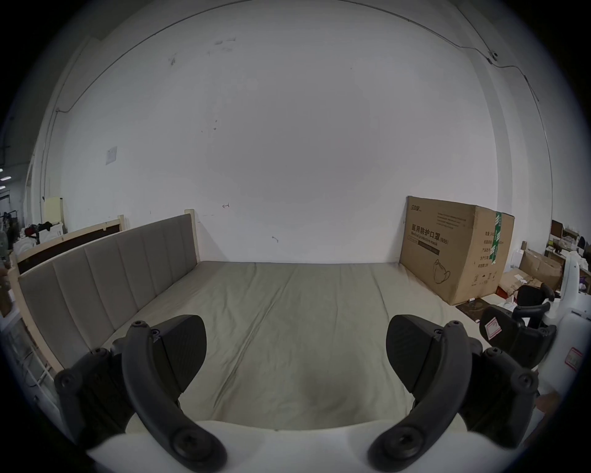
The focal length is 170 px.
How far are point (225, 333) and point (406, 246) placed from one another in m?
1.208

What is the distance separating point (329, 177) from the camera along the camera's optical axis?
3.423 ft

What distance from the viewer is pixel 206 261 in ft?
3.774

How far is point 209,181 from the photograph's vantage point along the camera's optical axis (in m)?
1.048

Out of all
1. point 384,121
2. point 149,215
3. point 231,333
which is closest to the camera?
point 231,333

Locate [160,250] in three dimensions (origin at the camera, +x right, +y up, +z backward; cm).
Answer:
(-70.6, -6.9, -74.1)

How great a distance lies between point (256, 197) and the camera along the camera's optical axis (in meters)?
1.079

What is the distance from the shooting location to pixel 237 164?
1.023 meters

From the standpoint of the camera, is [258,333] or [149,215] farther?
[149,215]

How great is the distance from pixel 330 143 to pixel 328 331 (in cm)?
101.9

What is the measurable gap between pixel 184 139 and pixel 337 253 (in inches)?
53.76

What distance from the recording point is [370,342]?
0.483 metres

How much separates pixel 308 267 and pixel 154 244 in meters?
0.903

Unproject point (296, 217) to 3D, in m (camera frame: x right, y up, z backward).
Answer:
(0.007, 0.124, -1.110)

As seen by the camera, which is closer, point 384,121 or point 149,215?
point 384,121

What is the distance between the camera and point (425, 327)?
5.9 centimetres

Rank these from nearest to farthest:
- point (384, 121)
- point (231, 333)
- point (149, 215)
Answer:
point (231, 333), point (384, 121), point (149, 215)

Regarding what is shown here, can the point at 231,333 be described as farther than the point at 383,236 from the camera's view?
No

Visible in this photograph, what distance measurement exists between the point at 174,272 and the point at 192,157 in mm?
773

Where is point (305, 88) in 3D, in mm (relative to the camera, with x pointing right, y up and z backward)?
(62, 972, -877)

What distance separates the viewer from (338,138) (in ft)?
3.192

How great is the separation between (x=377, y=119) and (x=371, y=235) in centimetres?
80.9

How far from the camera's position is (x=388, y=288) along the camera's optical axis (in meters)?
0.817
